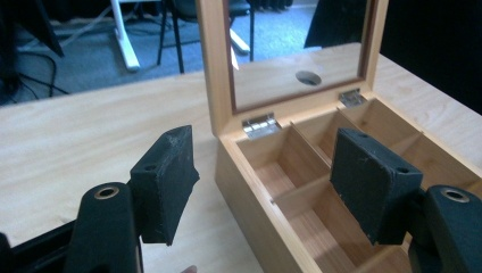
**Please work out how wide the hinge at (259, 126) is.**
0.02 m.

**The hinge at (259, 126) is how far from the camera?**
0.25 m.

